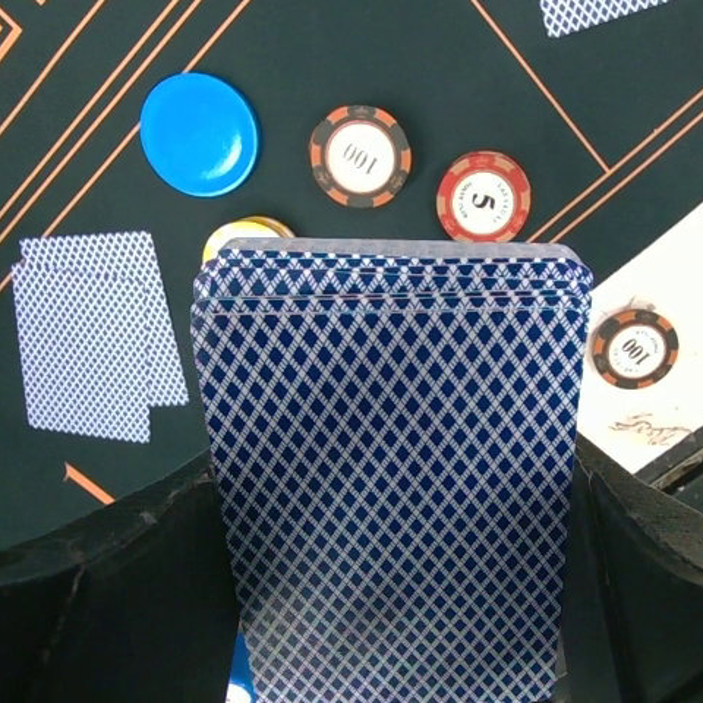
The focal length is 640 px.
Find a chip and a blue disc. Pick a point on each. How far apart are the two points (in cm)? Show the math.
Chip: at (361, 147), depth ≈ 25.1 cm
Blue disc: at (196, 120), depth ≈ 26.4 cm
Difference in the image plane ≈ 7.2 cm
Depth difference = 26.4 - 25.1 = 1.3 cm
Straight-line distance = sqrt(difference in the image plane^2 + depth difference^2) = sqrt(7.2^2 + 1.3^2) = 7.3 cm
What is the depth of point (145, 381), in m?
0.32
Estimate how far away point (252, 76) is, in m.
0.26
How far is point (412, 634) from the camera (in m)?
0.12
